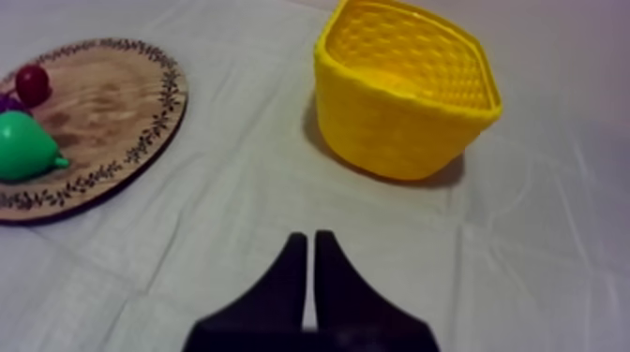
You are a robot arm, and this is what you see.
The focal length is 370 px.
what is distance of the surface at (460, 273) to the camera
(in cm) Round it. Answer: Looks like 30 cm.
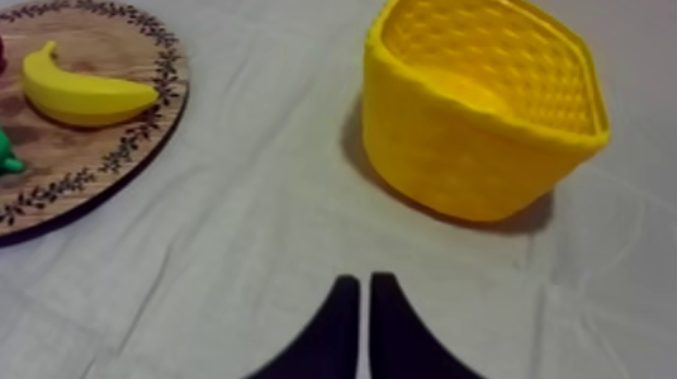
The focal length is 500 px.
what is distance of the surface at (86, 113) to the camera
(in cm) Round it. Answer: Looks like 32 cm.
